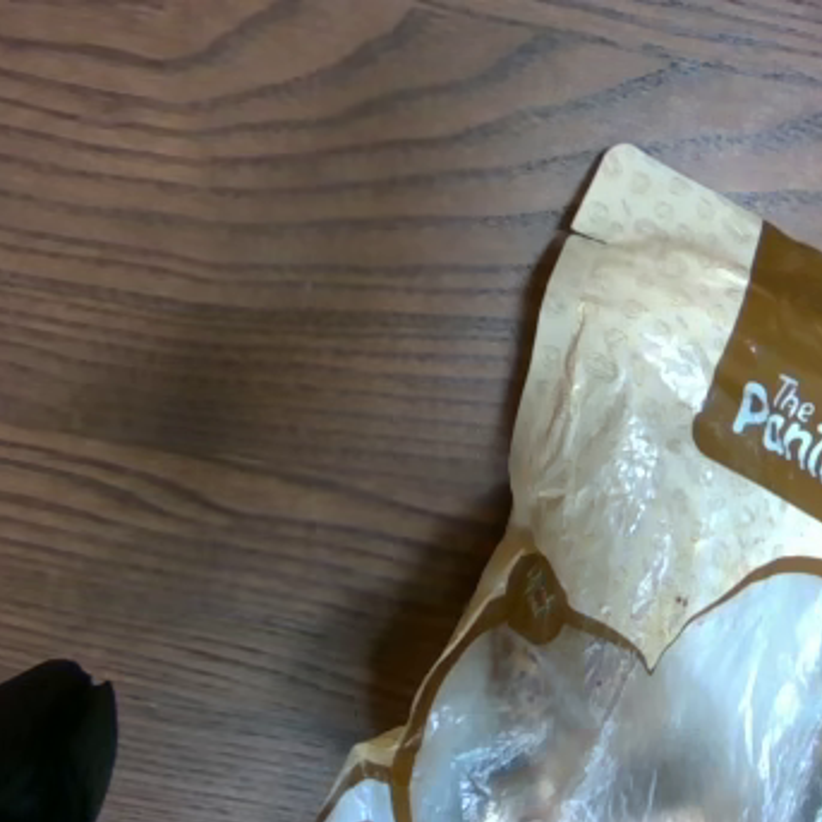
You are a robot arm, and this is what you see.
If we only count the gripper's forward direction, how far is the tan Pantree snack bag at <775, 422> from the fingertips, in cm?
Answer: 9.4 cm ahead.
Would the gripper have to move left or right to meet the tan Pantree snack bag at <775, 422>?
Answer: Right!
